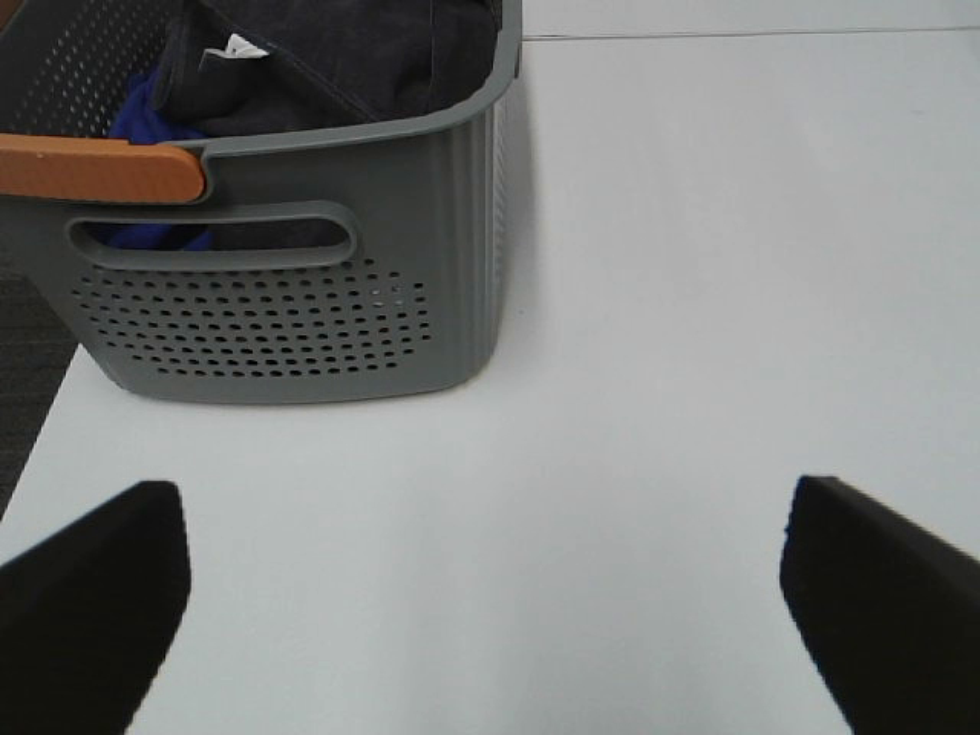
Question: Does the ray from the fingers go within 5 cm of the grey perforated basket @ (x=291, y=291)?
A) Yes
B) No
Answer: B) No

Question: Project the fingertip-to-dark navy-black towel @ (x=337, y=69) vector onto the approach axis: how long is it?
A) 36.5 cm
B) 20.6 cm
Answer: A) 36.5 cm

Question: Tell me whether the orange handle is above or below the gripper axis in the wrist view, and how far.
A) down 3.0 cm
B) up 3.0 cm
Answer: B) up 3.0 cm

Question: Looking at the gripper, is the dark navy-black towel off to its left or its right?
A) left
B) right
Answer: A) left

Question: How far must the end effector move forward until its tips are level with the grey perforated basket?
A) 119.4 cm
B) 40.8 cm
C) 23.8 cm
D) 69.8 cm
Answer: C) 23.8 cm

